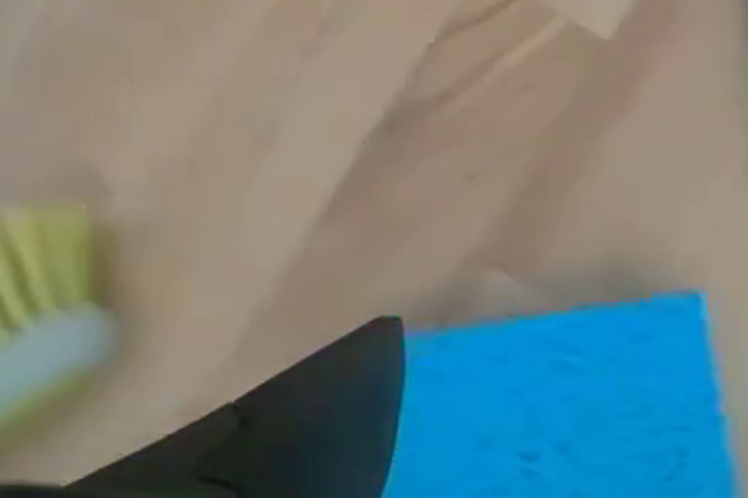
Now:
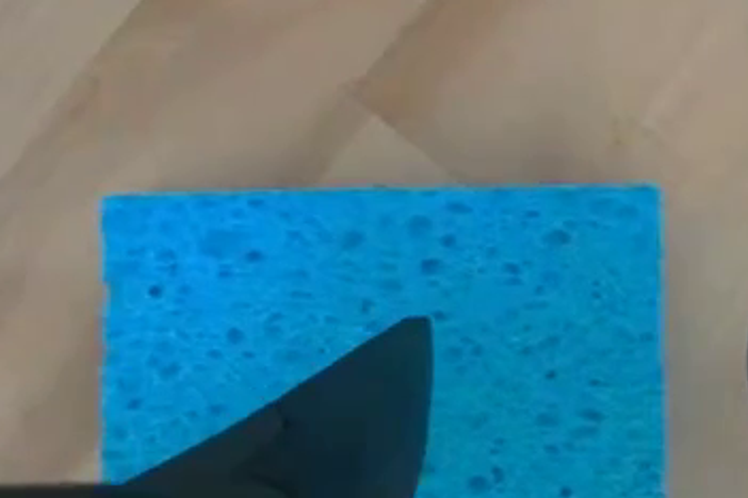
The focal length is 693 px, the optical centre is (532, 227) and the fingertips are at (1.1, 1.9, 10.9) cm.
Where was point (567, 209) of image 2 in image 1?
[642, 313]
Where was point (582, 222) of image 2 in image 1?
[654, 321]
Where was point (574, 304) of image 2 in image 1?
[657, 378]
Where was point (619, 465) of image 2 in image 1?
[704, 485]
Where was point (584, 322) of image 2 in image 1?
[666, 390]
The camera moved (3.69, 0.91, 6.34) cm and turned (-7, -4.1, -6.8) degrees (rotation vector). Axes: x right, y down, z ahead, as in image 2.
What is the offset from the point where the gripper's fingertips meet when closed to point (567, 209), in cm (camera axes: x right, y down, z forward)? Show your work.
Same point in image 1: (642, 313)
Lens distortion: small
Corrected for the turn = (642, 313) rotated by (7, 4.1, 6.8) degrees = (686, 244)
Disparity in x = 686 − 567 = 119 px
Pixels from centre = 686 − 532 = 154 px
Depth = (focal length × move right − pixels from centre × move ahead) ÷ disparity = (693 × 3.69 − 154 × 6.34) ÷ 119 = (2557.17 − 976.36) ÷ 119 = 1580.81 ÷ 119 = 13.3 cm
Right of the camera = (x − centre x) × depth ÷ focal length = (567 − 532) × 13.3 ÷ 693 = 0.7 cm
Down from the camera = (y − centre y) × depth ÷ focal length = (209 − 227) × 13.3 ÷ 693 = -0.3 cm
From the fingertips = (right, down, depth) − fingertips = (0.7, -0.3, 13.3) − (1.1, 1.9, 10.9) = (-0.4, -2.2, 2.4) cm
Would the fingertips close on that exact spot? no
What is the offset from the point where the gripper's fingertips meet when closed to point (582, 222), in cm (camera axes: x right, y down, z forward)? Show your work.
Same point in image 1: (654, 321)
Lens distortion: small
Corrected for the turn = (654, 321) rotated by (7, 4.1, 6.8) degrees = (697, 253)
Disparity in x = 697 − 582 = 115 px
Pixels from centre = 697 − 532 = 165 px
Depth = (focal length × move right − pixels from centre × move ahead) ÷ disparity = (693 × 3.69 − 165 × 6.34) ÷ 115 = (2557.17 − 1046.1) ÷ 115 = 1511.07 ÷ 115 = 13.1 cm
Right of the camera = (x − centre x) × depth ÷ focal length = (582 − 532) × 13.1 ÷ 693 = 0.9 cm
Down from the camera = (y − centre y) × depth ÷ focal length = (222 − 227) × 13.1 ÷ 693 = -0.1 cm
From the fingertips = (right, down, depth) − fingertips = (0.9, -0.1, 13.1) − (1.1, 1.9, 10.9) = (-0.2, -2.0, 2.2) cm
Would the fingertips close on that exact spot? no
